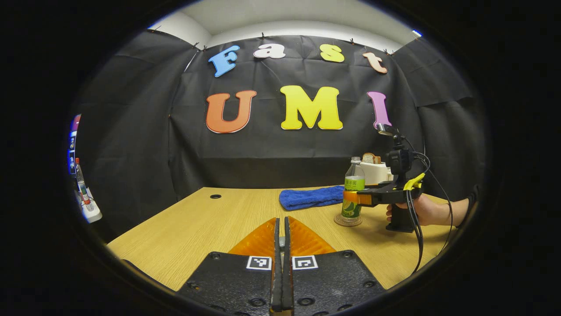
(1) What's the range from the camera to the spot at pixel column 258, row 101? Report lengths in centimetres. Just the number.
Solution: 68.1
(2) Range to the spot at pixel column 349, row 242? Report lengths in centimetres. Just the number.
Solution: 24.2
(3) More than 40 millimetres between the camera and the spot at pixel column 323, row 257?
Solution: Yes
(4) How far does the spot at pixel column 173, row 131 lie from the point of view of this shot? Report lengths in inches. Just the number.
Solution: 25.9
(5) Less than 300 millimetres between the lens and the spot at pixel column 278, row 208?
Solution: No
